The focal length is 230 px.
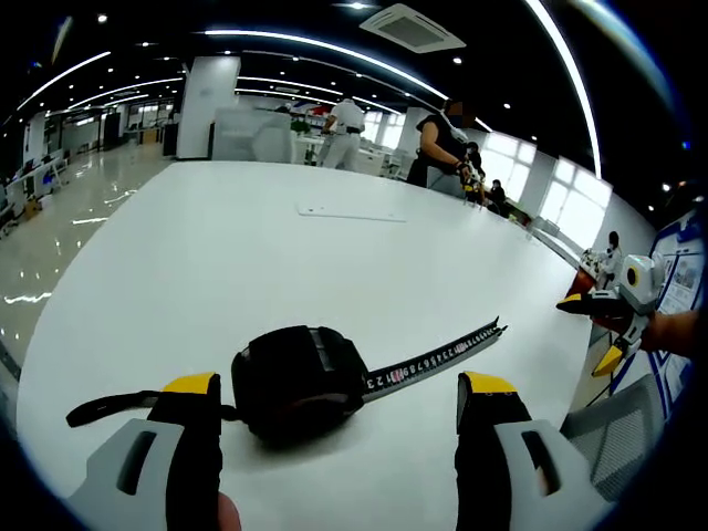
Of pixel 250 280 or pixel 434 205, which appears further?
pixel 434 205

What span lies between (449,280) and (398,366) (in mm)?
253

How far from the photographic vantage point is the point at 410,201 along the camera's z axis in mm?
879

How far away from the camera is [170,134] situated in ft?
10.08

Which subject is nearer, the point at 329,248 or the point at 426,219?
the point at 329,248

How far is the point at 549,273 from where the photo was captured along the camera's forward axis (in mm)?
704

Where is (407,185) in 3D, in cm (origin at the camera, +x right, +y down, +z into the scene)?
(33.3, -47.8, 125.4)

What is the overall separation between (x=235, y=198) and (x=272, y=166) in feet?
1.53

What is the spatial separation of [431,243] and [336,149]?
2.17 meters

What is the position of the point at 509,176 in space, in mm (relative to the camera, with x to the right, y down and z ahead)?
(4117, -2375, 4650)

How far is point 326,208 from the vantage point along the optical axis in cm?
55.5

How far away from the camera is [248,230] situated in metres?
0.38

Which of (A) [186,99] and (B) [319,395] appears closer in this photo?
(B) [319,395]

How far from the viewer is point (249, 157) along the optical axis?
98.3cm

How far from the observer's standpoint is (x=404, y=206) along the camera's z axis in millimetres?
784

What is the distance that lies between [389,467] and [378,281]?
25.4 cm

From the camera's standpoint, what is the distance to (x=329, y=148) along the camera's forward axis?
7.587 feet
